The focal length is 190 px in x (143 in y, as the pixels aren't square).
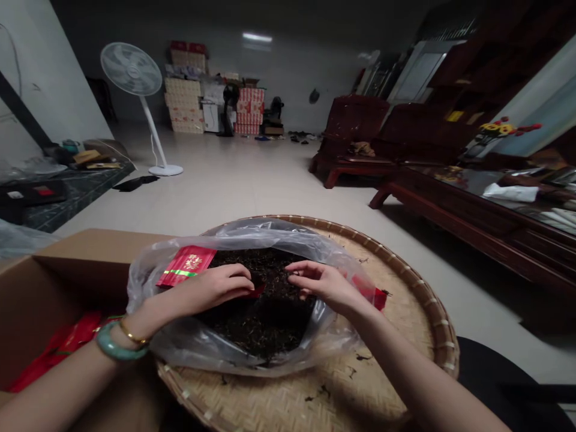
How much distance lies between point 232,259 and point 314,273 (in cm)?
19.9

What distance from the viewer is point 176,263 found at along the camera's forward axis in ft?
1.245

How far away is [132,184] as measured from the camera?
5.178 ft

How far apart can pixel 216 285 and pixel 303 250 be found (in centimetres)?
24.0

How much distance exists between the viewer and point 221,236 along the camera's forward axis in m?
0.406

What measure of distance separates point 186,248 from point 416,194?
64.13 inches

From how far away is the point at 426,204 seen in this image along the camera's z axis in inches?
55.35

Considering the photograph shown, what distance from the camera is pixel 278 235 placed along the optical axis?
0.441 metres

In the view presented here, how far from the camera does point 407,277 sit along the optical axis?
22.66 inches

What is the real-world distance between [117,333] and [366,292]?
1.474ft

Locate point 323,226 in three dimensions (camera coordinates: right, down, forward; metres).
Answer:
(0.132, 0.052, 0.751)

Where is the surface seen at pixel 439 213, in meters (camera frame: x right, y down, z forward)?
(0.983, -0.025, 1.357)

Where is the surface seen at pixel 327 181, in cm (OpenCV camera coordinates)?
(42.3, -51.6, 216.0)

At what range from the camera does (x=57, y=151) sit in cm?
136.5

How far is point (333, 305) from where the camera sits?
29.1 cm

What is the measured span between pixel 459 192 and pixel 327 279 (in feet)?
4.992

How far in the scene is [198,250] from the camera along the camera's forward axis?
0.410 meters

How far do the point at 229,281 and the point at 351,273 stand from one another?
1.003 ft
